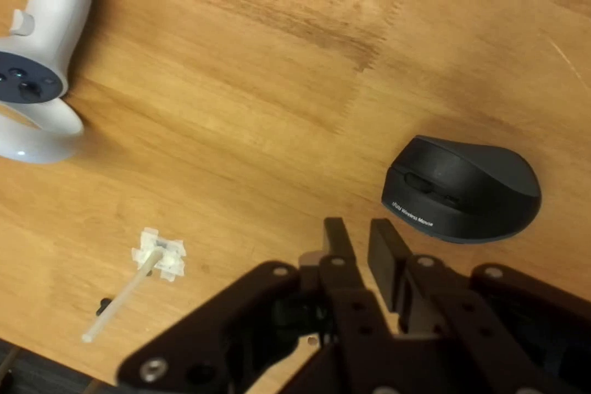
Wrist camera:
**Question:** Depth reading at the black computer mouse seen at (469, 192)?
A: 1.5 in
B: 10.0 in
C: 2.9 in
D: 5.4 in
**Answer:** B

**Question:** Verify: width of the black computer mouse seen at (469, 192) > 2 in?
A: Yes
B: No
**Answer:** A

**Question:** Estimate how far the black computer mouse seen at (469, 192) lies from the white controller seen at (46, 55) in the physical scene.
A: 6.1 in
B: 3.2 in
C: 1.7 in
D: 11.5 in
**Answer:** D

